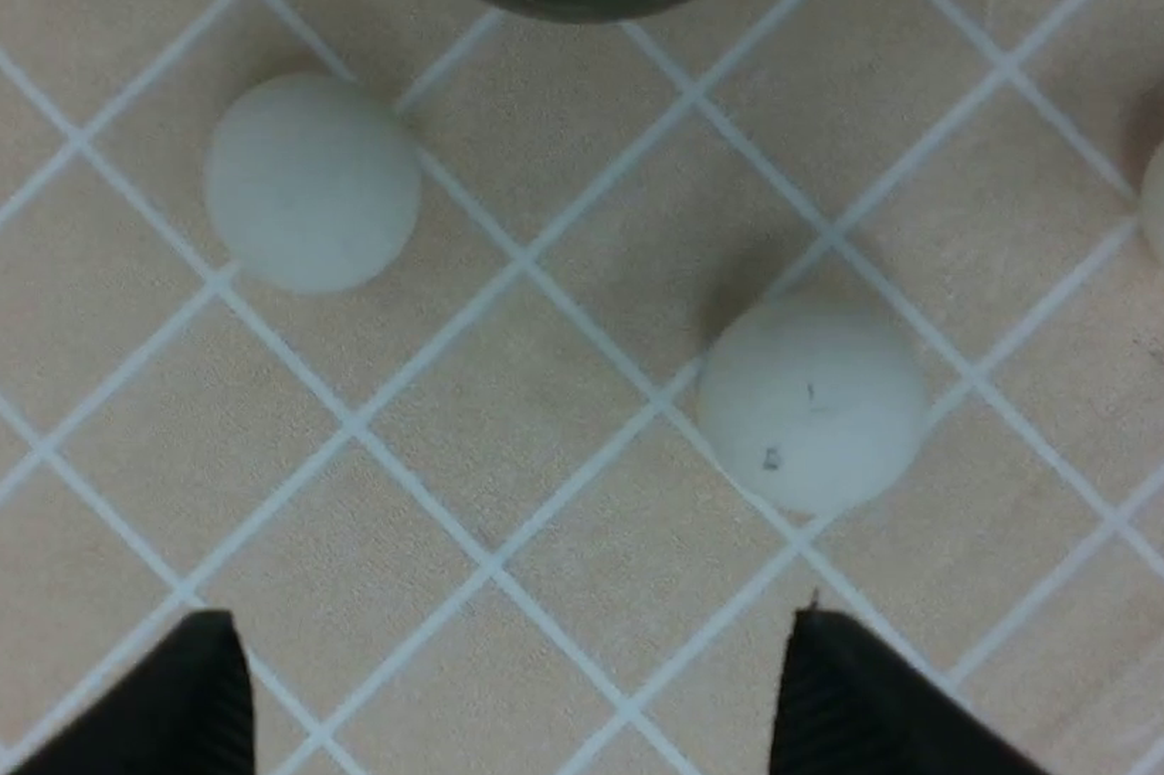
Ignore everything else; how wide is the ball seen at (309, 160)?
4.0 cm.
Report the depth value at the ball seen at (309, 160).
22.7 cm.
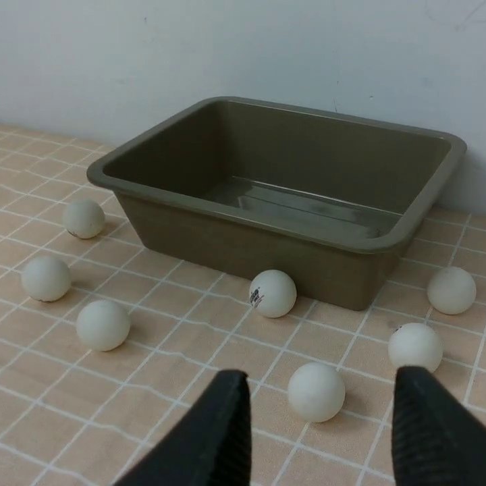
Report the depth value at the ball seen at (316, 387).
41.3 cm.
